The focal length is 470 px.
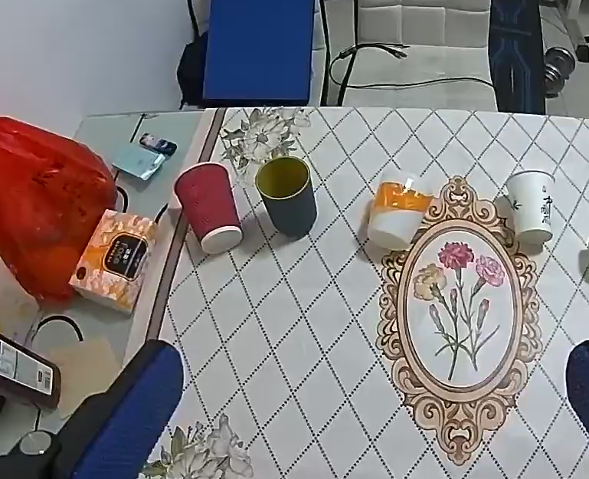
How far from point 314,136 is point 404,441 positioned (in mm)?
505

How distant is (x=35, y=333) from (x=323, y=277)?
0.479 meters

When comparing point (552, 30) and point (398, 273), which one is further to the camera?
point (552, 30)

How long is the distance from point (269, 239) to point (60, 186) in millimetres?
336

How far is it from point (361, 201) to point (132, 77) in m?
0.733

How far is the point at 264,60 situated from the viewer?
120.2 centimetres

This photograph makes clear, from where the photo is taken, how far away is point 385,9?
1263mm

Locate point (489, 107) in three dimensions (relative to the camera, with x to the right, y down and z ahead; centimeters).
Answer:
(52.3, -35.5, 115.0)

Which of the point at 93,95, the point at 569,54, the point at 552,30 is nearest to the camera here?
the point at 93,95

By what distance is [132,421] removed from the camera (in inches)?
3.64

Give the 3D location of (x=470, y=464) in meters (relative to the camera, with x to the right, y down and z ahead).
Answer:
(0.200, 0.276, 0.488)

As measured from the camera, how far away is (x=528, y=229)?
57.9cm

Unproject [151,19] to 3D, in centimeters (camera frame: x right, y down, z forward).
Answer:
(-40.4, -57.1, 111.6)

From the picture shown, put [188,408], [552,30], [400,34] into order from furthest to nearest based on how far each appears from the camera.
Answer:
[552,30] → [400,34] → [188,408]

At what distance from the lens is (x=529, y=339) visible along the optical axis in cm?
55.0

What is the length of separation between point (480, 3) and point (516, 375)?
1.108 metres

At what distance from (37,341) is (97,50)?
0.633 metres

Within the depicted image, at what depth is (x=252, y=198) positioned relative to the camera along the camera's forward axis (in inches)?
28.97

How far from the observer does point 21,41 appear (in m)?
0.692

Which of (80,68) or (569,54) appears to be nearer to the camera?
(80,68)

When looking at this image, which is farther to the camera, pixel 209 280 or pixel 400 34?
pixel 400 34

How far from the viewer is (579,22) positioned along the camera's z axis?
193.6cm

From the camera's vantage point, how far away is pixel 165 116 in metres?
0.871
